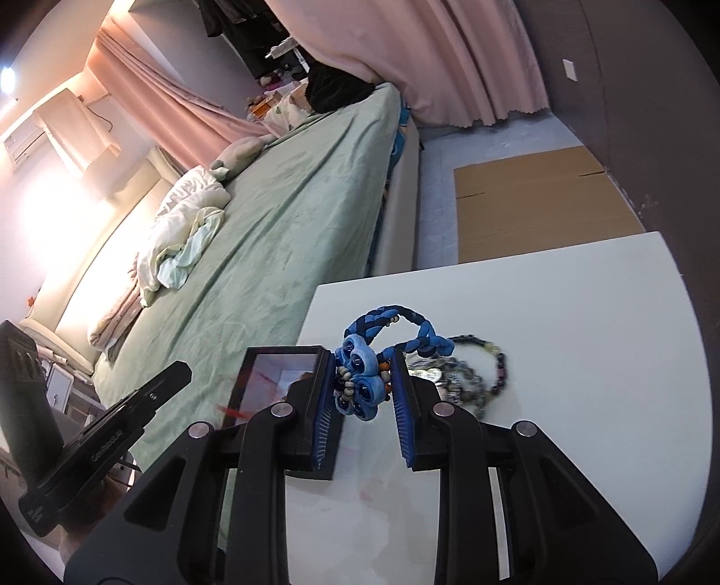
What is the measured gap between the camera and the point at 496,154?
110.9 centimetres

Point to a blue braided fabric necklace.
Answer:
[360, 378]

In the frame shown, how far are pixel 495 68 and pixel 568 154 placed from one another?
58.1cm

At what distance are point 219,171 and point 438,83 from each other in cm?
136.9

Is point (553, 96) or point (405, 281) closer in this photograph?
point (405, 281)

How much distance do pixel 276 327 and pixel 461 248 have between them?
2.364ft

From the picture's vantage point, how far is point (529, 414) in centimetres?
16.8

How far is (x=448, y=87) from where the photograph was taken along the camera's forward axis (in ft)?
3.706

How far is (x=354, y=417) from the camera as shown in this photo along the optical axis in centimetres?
24.4

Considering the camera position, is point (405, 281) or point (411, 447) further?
point (405, 281)

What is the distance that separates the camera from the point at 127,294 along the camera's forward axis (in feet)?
3.354

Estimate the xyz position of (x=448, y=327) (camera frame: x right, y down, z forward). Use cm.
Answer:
(8.4, 3.7, 25.3)

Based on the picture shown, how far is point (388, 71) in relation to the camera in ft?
3.676

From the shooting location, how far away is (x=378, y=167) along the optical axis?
0.720m

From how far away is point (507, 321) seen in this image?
224 millimetres

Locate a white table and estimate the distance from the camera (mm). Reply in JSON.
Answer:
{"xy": [563, 324], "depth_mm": 191}

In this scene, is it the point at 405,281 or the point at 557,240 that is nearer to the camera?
the point at 405,281

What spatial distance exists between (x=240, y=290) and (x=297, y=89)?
1.550m

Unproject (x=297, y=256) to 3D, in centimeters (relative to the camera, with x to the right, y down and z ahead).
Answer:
(-11.4, -5.7, 48.4)
